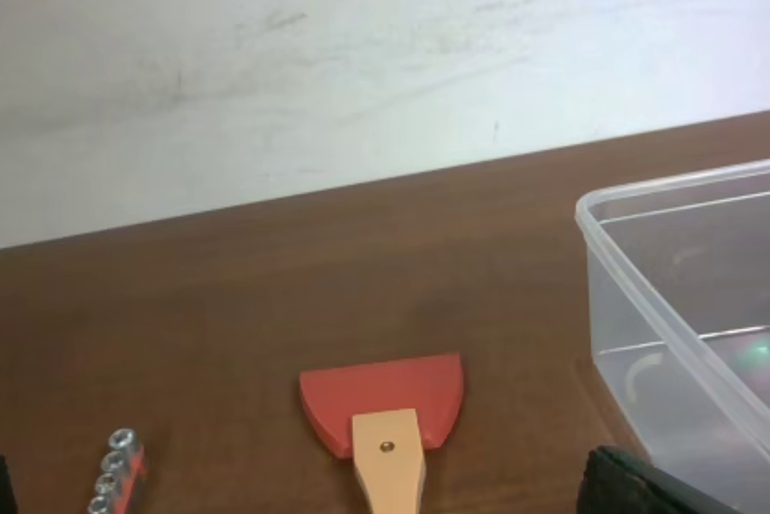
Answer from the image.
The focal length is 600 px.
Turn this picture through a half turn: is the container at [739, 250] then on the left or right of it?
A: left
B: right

A

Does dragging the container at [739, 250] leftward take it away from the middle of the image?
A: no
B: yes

A

